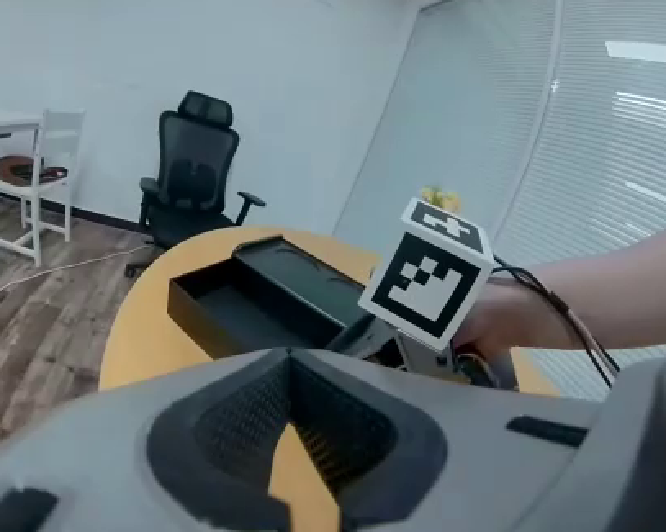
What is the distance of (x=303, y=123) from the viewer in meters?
1.613

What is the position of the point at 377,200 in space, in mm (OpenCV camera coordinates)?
(299, -425, 1604)

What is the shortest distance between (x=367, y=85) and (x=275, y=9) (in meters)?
0.894

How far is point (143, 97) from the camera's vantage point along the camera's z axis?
43.94 inches

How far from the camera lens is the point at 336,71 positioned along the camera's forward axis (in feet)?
4.926

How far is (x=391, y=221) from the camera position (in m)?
1.474

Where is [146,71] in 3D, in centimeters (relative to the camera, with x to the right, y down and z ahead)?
(-120.9, -129.4, 103.7)

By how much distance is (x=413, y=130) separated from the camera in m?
1.385

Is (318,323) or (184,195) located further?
(184,195)

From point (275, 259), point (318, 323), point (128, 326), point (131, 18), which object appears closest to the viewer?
point (128, 326)

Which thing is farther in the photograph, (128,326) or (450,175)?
(450,175)

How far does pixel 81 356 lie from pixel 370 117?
2.308 m

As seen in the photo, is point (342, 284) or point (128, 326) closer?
point (128, 326)

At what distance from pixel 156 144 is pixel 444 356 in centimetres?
194.8

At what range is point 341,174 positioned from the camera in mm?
1897

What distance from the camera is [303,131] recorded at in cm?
164.2

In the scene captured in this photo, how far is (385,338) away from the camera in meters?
0.188

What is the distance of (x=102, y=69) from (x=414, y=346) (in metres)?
2.201

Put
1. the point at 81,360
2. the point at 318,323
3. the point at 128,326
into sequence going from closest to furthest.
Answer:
the point at 128,326 < the point at 318,323 < the point at 81,360

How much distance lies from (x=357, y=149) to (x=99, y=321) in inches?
80.03

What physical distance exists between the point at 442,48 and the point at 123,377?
6.477ft

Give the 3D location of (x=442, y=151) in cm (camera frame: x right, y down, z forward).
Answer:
(59.8, -58.2, 120.0)

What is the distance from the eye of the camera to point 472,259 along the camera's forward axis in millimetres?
142
